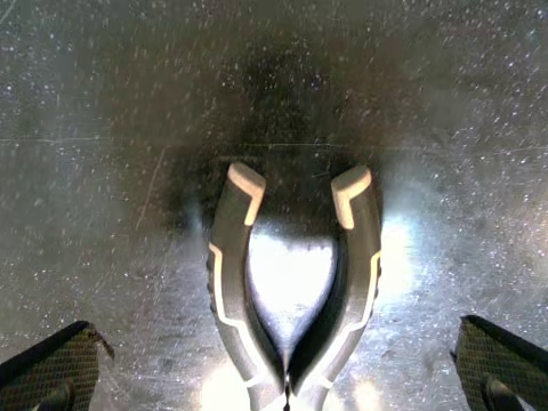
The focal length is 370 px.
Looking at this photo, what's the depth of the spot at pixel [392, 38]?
0.111m
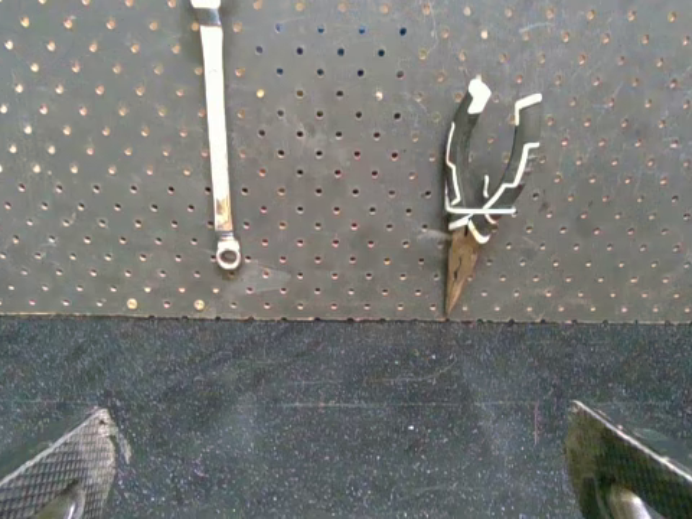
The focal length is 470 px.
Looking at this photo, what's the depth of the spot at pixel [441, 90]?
0.309m
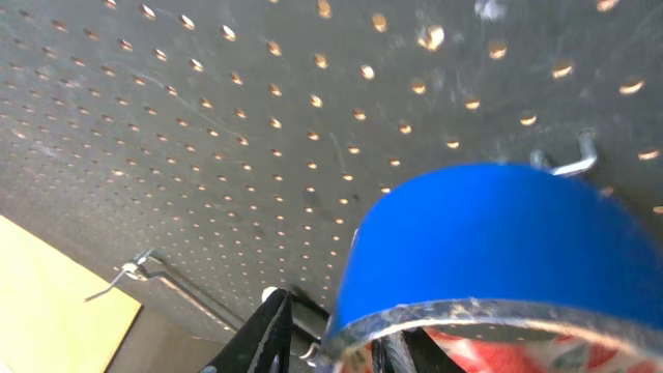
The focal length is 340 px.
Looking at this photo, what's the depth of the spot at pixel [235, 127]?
0.174m
